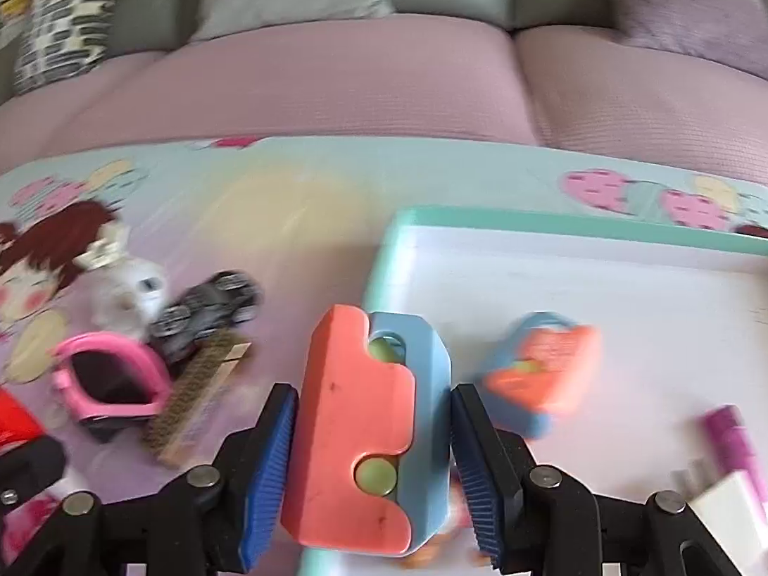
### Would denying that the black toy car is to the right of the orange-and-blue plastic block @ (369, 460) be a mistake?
no

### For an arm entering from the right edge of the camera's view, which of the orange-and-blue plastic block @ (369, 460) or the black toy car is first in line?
the orange-and-blue plastic block

